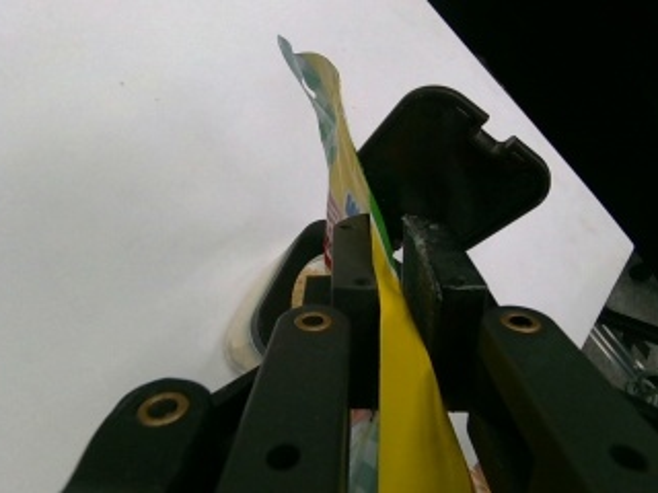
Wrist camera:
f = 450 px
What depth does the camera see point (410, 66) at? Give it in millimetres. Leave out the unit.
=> 400
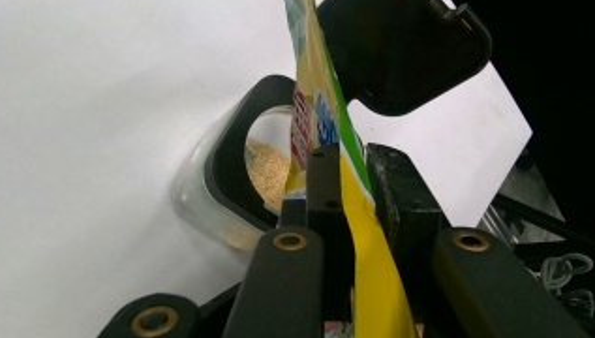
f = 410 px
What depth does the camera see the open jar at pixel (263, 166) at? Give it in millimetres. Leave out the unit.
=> 277
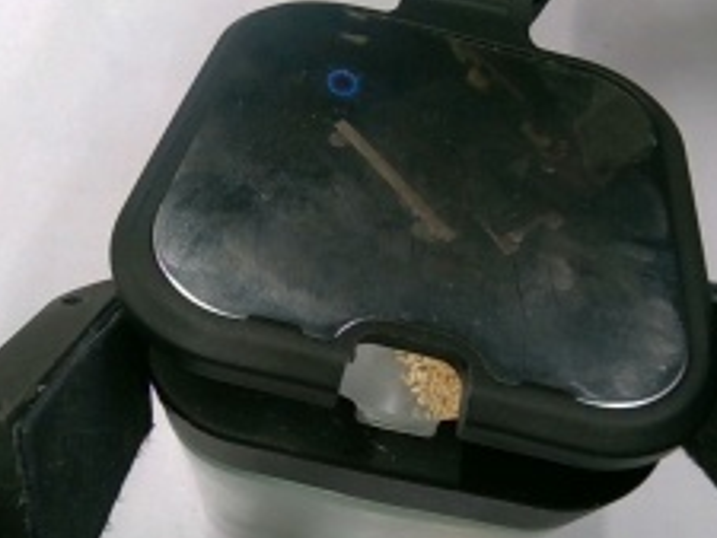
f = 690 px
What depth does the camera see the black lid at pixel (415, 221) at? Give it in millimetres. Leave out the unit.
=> 84
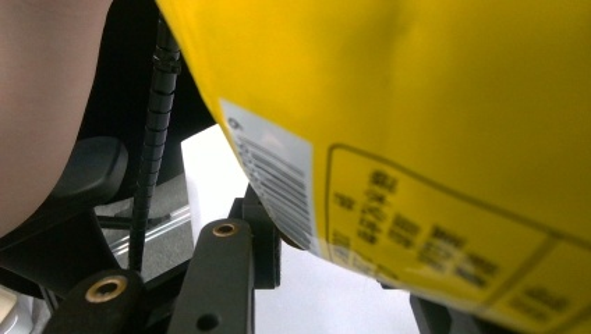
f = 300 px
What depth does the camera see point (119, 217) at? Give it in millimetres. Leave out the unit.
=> 1178
